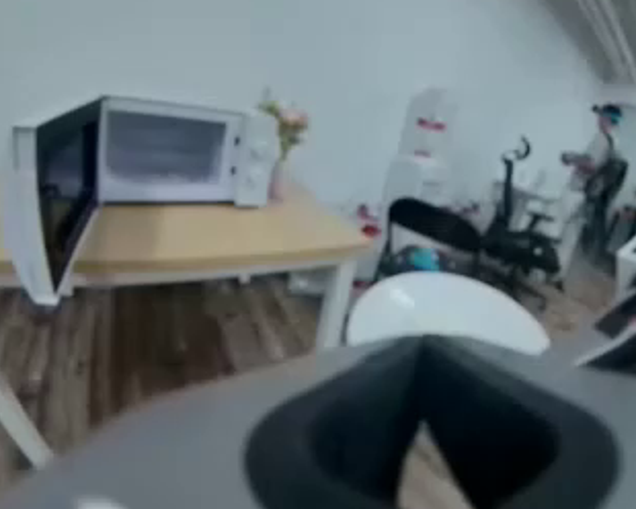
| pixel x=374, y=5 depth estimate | 1.34 meters |
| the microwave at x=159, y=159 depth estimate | 0.74 meters |
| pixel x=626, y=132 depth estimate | 2.80 meters |
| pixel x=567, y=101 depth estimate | 2.56 meters |
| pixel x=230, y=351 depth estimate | 1.36 meters |
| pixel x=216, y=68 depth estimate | 1.26 meters |
